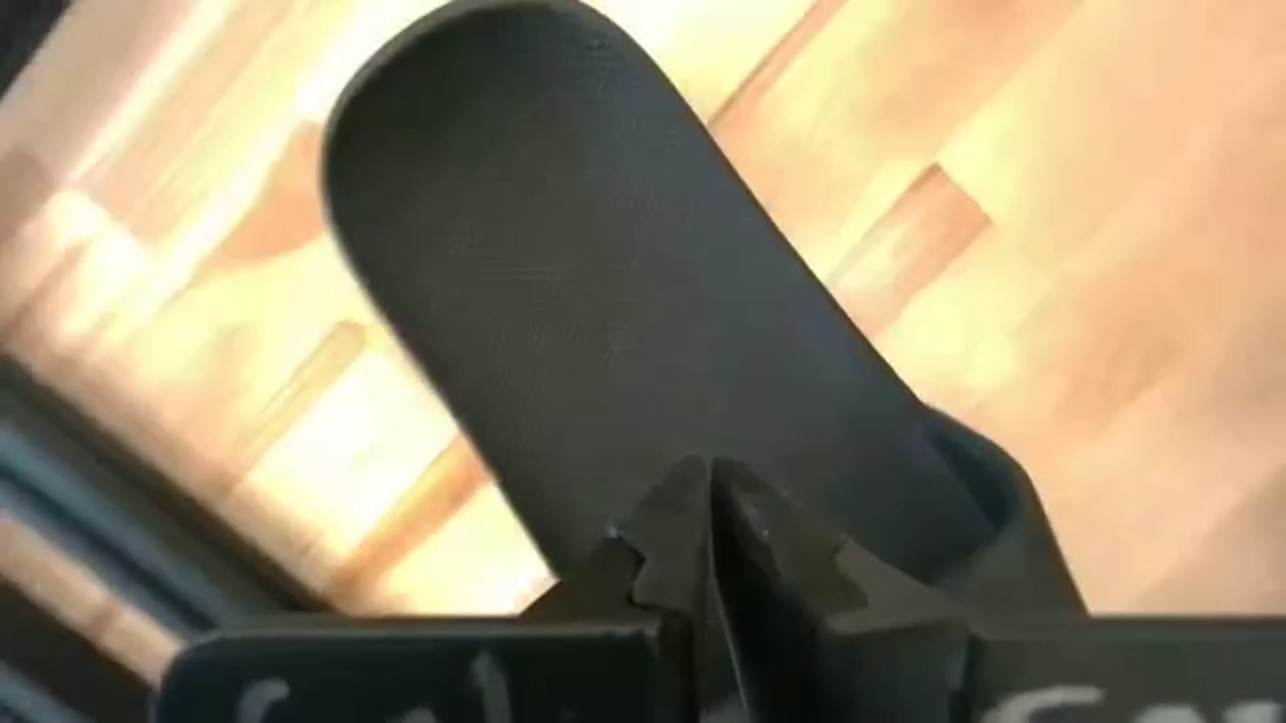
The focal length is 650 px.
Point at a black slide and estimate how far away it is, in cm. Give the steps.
Pixel: (631, 340)
Endpoints: (487, 461), (772, 226)
Size in the image = sqrt((772 - 487)^2 + (461 - 226)^2) = 369 px
Physical size: about 10.7 cm
Distance from the camera = focal length * physical size / size in the image = 650 * 10.7 / 369 = 18.8 cm
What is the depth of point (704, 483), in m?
0.09
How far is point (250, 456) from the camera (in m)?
0.20
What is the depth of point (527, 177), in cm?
18.2
